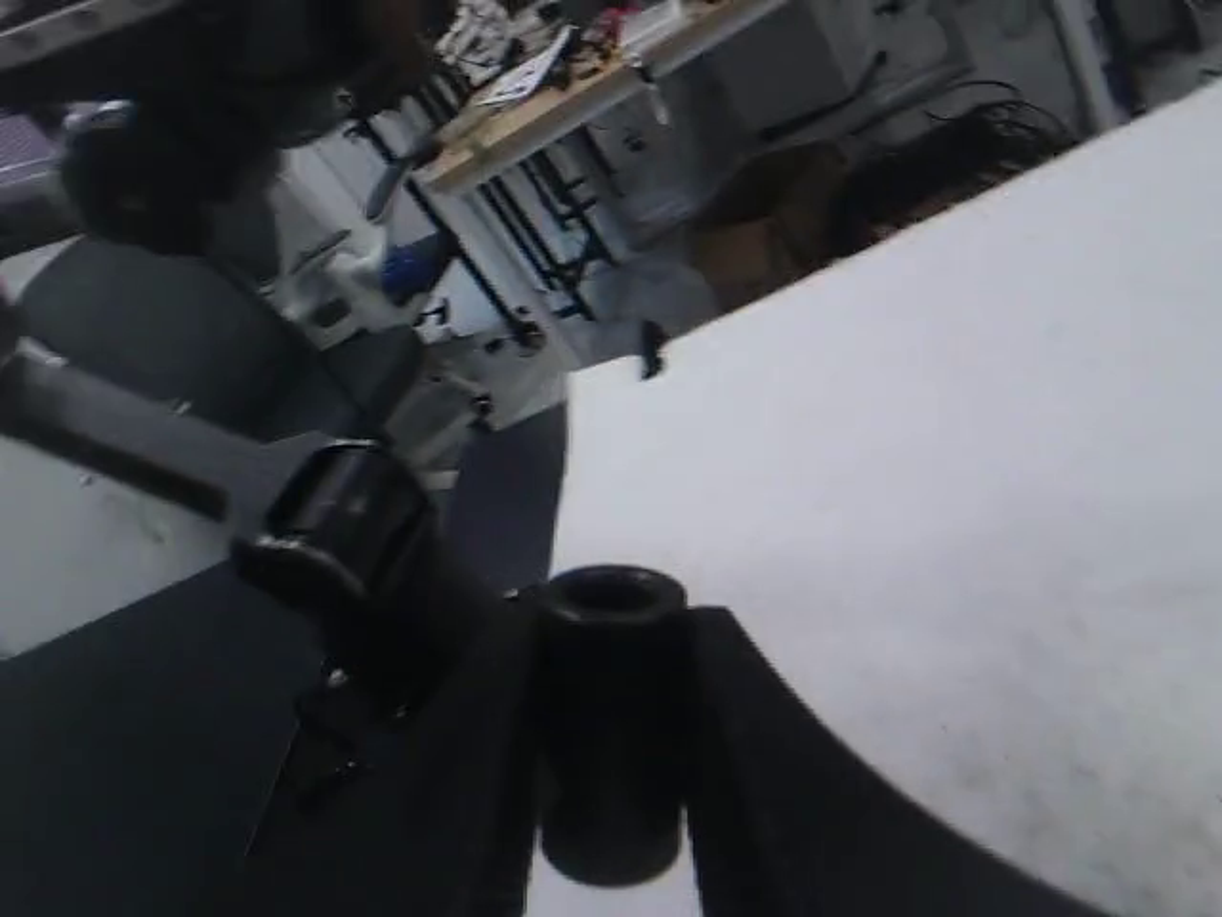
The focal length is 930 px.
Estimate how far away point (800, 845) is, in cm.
6.8
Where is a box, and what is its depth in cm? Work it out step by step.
Pixel: (760, 234)
Edge pixels: (694, 260), (837, 188)
Span in the image = sqrt((837 - 694)^2 + (260 - 188)^2) = 160 px
Physical span: about 35.2 cm
Distance = focal length * physical span / span in the image = 930 * 35.2 / 160 = 204.6 cm
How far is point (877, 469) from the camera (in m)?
0.542
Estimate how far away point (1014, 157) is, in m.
1.792
